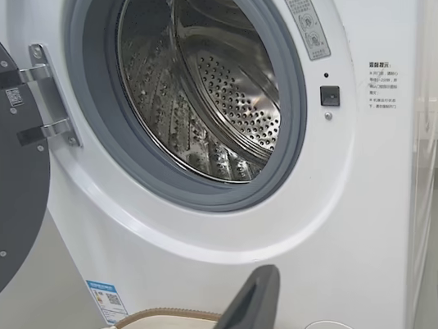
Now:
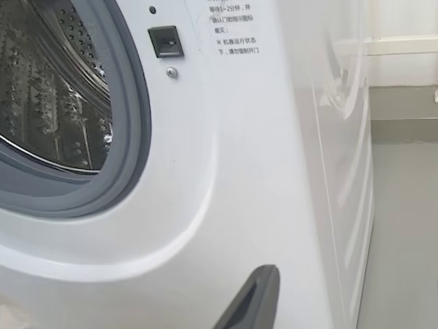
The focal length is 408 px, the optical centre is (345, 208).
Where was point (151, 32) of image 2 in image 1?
[322, 88]
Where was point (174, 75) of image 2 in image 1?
[329, 117]
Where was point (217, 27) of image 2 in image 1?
[371, 90]
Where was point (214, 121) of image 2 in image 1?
[352, 150]
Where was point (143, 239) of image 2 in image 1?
[269, 233]
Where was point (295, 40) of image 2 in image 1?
[417, 102]
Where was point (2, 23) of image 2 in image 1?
[164, 62]
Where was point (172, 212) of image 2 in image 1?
[298, 214]
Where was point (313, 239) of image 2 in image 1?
[405, 243]
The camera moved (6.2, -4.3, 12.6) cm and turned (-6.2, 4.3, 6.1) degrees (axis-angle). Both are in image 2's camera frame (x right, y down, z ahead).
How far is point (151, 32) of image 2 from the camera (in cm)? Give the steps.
Same point in image 1: (322, 88)
Lens distortion: small
Without the rotation = (322, 88) rotated by (6.2, -4.3, -6.1) degrees = (274, 42)
Parallax in x = 274 - 151 = 123 px
Pixels from centre = 274 - 345 = -71 px
Depth = (focal length * move right - pixels from centre * move ahead) / parallax = (408 * 6.2 - (-71) * 12.6) / 123 = (2529.6 - (-894.6)) / 123 = 3424.2 / 123 = 27.8 cm
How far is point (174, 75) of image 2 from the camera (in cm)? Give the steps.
Same point in image 1: (329, 117)
Lens distortion: small
Without the rotation = (329, 117) rotated by (6.2, -4.3, -6.1) degrees = (285, 73)
Parallax in x = 285 - 174 = 111 px
Pixels from centre = 285 - 345 = -60 px
Depth = (focal length * move right - pixels from centre * move ahead) / parallax = (408 * 6.2 - (-60) * 12.6) / 111 = (2529.6 - (-756)) / 111 = 3285.6 / 111 = 29.6 cm
